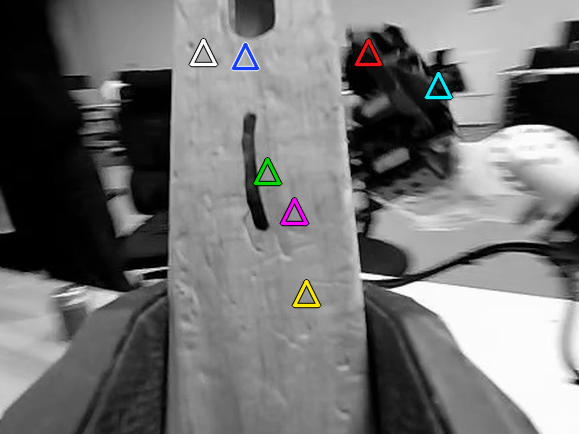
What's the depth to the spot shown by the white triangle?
9.2 centimetres

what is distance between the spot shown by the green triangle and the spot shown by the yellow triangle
2.6 centimetres

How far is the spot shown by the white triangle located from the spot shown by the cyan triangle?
16.1 centimetres

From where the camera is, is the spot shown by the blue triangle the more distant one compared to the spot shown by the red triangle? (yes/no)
no

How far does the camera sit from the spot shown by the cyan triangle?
21.8 centimetres

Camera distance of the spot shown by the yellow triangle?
7.8 centimetres

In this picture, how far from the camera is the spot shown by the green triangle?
8.4 centimetres

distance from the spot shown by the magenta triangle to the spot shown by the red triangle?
17.7 centimetres

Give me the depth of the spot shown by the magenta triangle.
8.2 centimetres

